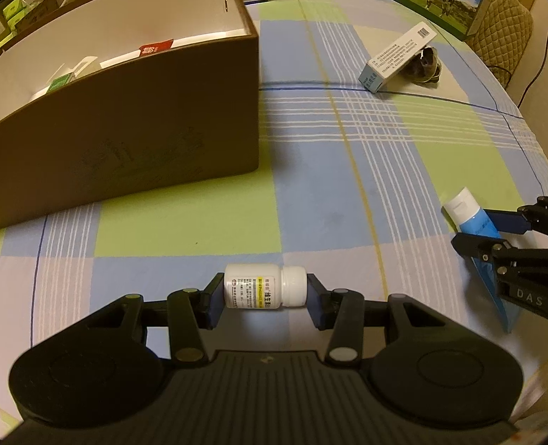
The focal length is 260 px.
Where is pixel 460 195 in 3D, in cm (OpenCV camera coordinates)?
(15.2, -2.1, 17.5)

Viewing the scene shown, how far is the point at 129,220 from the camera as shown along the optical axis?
0.613ft

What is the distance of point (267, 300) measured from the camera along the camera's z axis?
13.8 centimetres

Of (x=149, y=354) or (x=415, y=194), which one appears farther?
(x=415, y=194)

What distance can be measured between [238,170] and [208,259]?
0.072 meters

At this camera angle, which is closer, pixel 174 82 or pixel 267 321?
pixel 174 82

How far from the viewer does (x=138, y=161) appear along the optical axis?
160 millimetres

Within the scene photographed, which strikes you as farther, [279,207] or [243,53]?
[279,207]

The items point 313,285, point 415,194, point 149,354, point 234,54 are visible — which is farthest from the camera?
point 415,194

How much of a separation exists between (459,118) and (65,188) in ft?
1.389

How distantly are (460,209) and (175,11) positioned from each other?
38.5 centimetres

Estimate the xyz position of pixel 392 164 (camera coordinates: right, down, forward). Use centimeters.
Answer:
(10.7, -5.1, 21.7)

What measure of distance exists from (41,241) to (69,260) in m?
0.048

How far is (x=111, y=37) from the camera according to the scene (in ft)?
0.783

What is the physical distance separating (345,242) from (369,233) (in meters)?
0.021

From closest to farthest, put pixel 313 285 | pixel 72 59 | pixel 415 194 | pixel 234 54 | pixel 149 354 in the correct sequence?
pixel 149 354, pixel 234 54, pixel 313 285, pixel 415 194, pixel 72 59

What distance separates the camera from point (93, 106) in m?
0.106

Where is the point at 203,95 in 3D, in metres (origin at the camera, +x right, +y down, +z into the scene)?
(-0.037, -0.067, 0.124)

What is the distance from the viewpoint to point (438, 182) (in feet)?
0.695

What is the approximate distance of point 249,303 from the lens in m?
0.137

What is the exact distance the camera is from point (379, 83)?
0.234 metres

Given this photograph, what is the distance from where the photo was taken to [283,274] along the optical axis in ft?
0.468

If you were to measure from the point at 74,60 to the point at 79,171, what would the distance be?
0.867 ft
